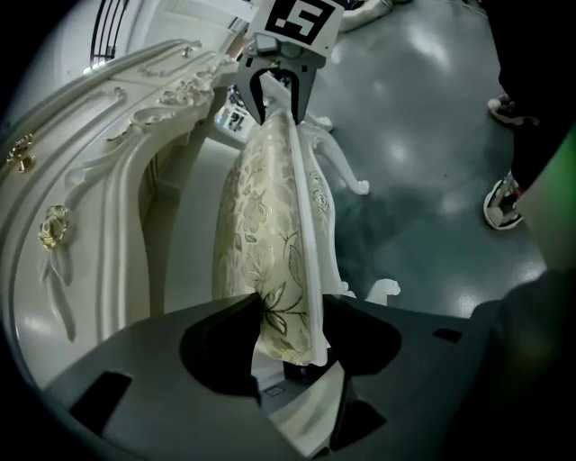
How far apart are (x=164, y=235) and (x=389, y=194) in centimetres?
74.5

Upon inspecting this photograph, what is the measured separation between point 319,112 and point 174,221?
103.5cm

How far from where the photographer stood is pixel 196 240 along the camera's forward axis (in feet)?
1.446

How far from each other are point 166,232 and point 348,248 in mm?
624

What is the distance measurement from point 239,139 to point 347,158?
0.571 metres

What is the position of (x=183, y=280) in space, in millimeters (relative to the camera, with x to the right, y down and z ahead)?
(-349, 173, 362)

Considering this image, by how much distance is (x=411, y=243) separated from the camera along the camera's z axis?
0.322 meters

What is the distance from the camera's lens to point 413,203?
331mm

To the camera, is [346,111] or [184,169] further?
[346,111]

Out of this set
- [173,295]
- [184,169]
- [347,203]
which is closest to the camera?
[173,295]

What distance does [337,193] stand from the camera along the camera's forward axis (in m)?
0.561

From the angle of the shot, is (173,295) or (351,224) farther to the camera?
(351,224)

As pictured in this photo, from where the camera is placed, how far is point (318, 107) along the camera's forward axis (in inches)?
30.07

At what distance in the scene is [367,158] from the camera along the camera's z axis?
0.474 metres

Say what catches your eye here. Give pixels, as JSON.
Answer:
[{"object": "seat", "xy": [269, 207]}]

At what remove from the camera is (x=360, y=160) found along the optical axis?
49.9cm

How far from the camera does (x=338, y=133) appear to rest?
0.602 meters

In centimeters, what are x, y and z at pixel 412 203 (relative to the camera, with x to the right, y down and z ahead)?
(38.6, -7.9, 33.3)
